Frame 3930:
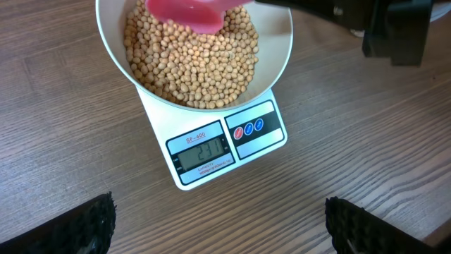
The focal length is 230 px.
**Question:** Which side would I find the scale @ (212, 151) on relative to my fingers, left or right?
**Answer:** Should be left.

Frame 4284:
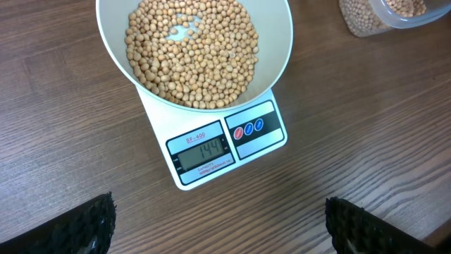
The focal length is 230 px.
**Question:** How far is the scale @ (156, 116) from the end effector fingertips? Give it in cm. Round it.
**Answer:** My estimate: 18 cm.

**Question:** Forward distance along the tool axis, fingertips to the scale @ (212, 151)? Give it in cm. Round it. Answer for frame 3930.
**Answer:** 16 cm forward.

